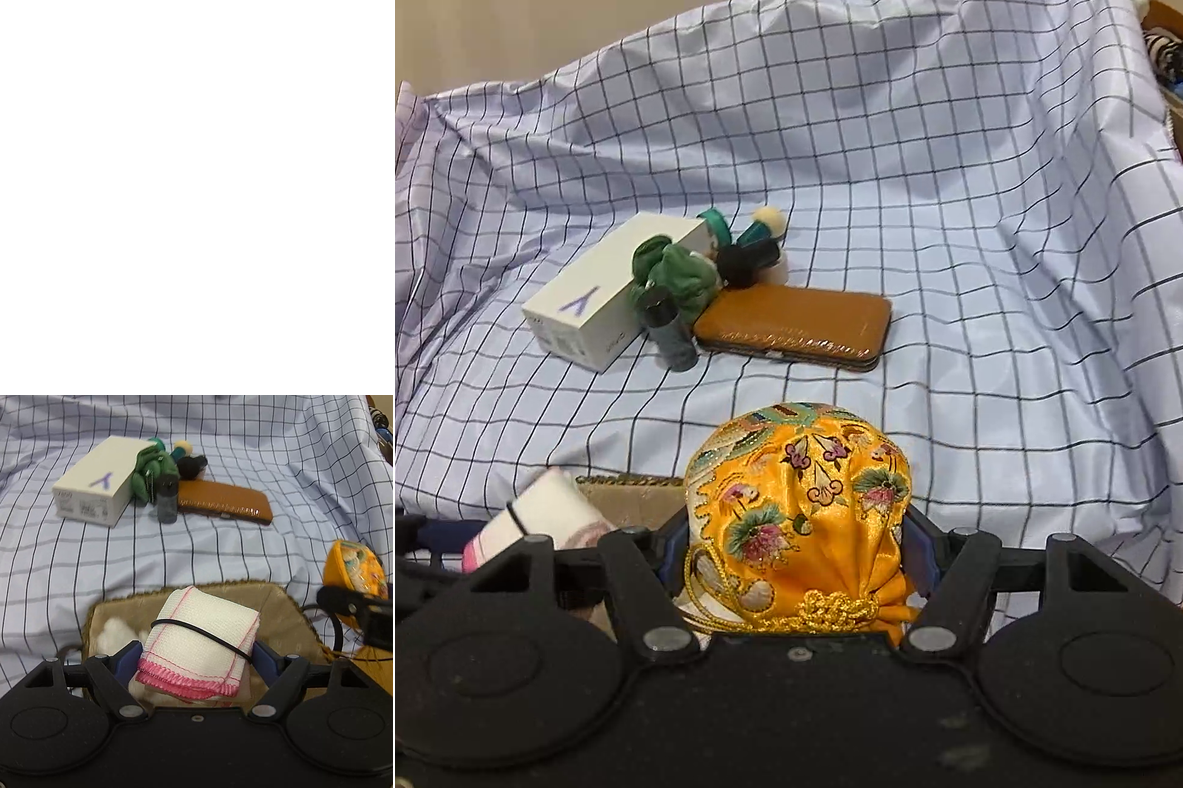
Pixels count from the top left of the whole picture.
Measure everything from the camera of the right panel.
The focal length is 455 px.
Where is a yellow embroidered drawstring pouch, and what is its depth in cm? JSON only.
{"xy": [798, 485], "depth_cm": 11.1}
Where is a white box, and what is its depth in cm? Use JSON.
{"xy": [609, 304], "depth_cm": 34.7}
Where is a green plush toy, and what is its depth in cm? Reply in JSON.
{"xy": [669, 273], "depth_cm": 34.8}
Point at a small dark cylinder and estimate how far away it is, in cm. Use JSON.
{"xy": [669, 334], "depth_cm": 33.3}
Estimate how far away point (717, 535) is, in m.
0.105
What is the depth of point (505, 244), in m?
0.497
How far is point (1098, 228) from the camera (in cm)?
28.4
